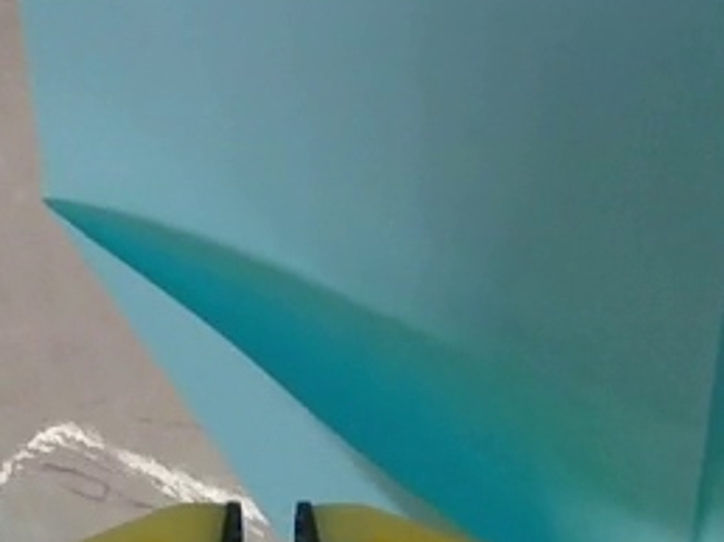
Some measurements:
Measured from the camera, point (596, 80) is 104mm away.
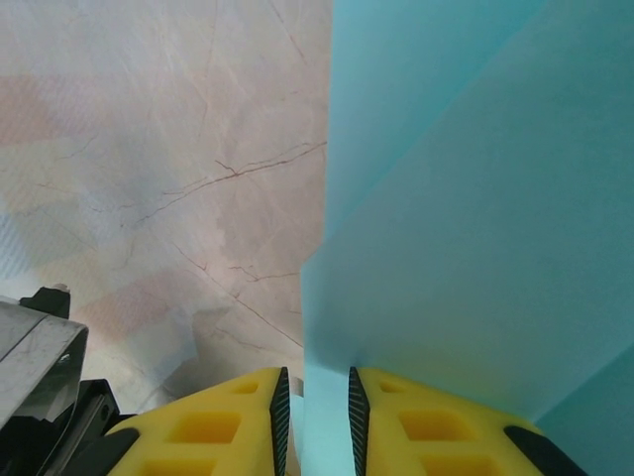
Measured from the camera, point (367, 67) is 65mm away.
